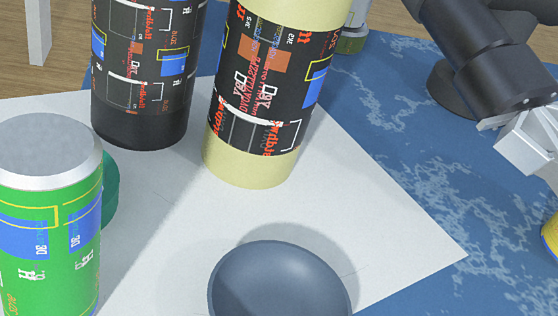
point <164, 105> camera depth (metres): 0.408
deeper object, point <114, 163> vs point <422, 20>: point <422, 20>
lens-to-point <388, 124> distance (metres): 0.573
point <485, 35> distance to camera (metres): 0.424
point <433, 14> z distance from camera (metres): 0.455
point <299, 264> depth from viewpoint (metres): 0.361
